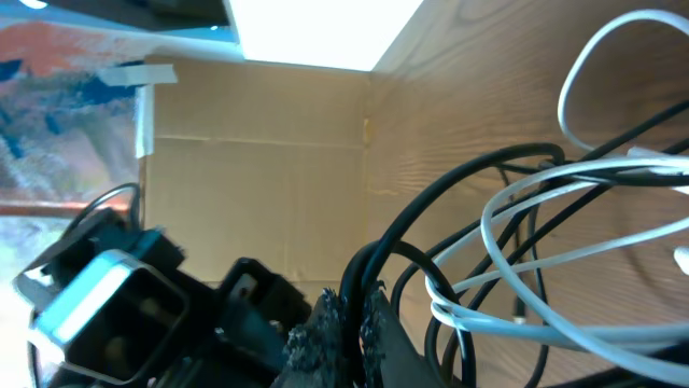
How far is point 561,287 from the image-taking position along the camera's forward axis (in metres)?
0.29

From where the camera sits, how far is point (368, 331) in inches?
2.88

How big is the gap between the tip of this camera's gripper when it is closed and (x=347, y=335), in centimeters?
2.0

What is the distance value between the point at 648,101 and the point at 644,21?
0.06m

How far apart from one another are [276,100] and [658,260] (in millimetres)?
886

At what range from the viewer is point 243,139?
0.95m

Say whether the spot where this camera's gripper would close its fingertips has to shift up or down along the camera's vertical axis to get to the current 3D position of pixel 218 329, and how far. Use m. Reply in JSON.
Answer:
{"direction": "down", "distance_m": 0.036}

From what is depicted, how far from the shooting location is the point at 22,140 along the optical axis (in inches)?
34.31

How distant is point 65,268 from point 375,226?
2.362 ft

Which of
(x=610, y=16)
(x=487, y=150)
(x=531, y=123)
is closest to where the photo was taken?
(x=610, y=16)

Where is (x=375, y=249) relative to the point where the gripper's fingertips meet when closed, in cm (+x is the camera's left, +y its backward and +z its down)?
(-1.0, -0.6, -1.8)

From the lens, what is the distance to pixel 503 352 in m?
0.36

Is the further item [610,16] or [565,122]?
[565,122]

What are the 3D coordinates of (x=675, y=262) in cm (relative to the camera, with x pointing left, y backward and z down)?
(-20.0, -20.7, 4.2)

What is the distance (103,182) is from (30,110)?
0.826 feet

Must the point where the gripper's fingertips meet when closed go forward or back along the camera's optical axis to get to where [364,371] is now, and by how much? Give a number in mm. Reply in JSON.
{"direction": "back", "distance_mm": 32}

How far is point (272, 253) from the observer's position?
3.155 feet

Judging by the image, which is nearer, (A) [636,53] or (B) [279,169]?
(A) [636,53]

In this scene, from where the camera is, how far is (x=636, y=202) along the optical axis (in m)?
0.23

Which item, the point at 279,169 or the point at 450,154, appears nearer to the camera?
the point at 450,154

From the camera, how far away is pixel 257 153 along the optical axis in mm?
955

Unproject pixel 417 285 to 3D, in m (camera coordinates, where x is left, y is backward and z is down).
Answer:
(-0.129, -0.594, 0.158)

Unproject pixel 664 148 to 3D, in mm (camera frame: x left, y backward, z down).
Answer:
(-201, -215, -27)

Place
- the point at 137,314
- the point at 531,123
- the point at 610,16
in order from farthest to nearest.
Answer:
the point at 531,123
the point at 610,16
the point at 137,314

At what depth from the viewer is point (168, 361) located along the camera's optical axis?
16.8 cm

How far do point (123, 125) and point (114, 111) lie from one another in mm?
42

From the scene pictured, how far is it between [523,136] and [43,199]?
107.8 cm
